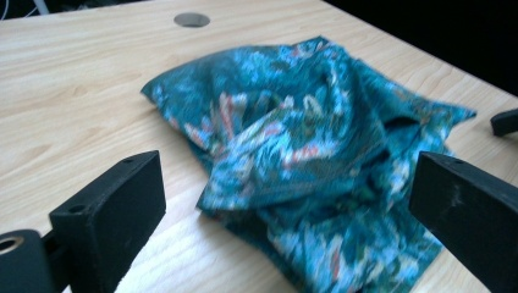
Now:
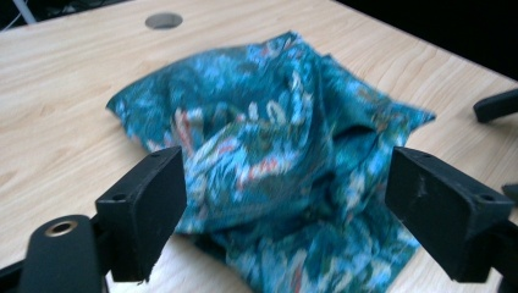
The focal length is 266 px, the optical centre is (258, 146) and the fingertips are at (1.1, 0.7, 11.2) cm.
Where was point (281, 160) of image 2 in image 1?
[322, 148]
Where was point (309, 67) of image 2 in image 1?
[345, 67]
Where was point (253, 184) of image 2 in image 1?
[300, 165]
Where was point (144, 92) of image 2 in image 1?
[184, 77]
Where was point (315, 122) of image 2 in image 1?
[359, 112]
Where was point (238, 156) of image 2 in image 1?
[283, 140]
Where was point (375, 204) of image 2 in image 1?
[404, 201]
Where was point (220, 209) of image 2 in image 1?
[268, 186]
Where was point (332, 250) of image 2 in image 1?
[365, 240]
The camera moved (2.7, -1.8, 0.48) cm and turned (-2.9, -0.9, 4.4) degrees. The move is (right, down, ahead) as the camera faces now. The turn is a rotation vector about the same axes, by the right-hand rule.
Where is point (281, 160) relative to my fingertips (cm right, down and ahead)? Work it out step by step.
Same point in image 1: (322, 148)
Lens distortion: small
Corrected for the turn = (322, 148) rotated by (2.9, 0.9, -4.4) degrees = (326, 129)
Parallax in x = 326 - 281 = 45 px
Pixels from centre = 326 - 258 = 68 px
Depth = (focal length × move right - pixels from centre × move ahead) / parallax = (266 × 2.7 - 68 × 0.48) / 45 = (718.2 - 32.64) / 45 = 685.56 / 45 = 15.2 cm
Right of the camera = (x - centre x) × depth / focal length = (281 - 258) × 15.2 / 266 = 1.3 cm
Down from the camera = (y - centre y) × depth / focal length = (160 - 146) × 15.2 / 266 = 0.8 cm
Offset = (right, down, depth) - fingertips = (1.3, 0.8, 15.2) - (1.1, 0.7, 11.2) = (0.2, 0.1, 4.0) cm
Between the fingers? no
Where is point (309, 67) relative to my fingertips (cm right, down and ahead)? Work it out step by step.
Same point in image 1: (345, 67)
Lens distortion: small
Corrected for the turn = (345, 67) rotated by (2.9, 0.9, -4.4) degrees = (344, 45)
Parallax in x = 344 - 309 = 35 px
Pixels from centre = 344 - 258 = 86 px
Depth = (focal length × move right - pixels from centre × move ahead) / parallax = (266 × 2.7 - 86 × 0.48) / 35 = (718.2 - 41.28) / 35 = 676.92 / 35 = 19.3 cm
Right of the camera = (x - centre x) × depth / focal length = (309 - 258) × 19.3 / 266 = 3.7 cm
Down from the camera = (y - centre y) × depth / focal length = (67 - 146) × 19.3 / 266 = -5.7 cm
Offset = (right, down, depth) - fingertips = (3.7, -5.7, 19.3) - (1.1, 0.7, 11.2) = (2.6, -6.4, 8.1) cm
Between the fingers? no
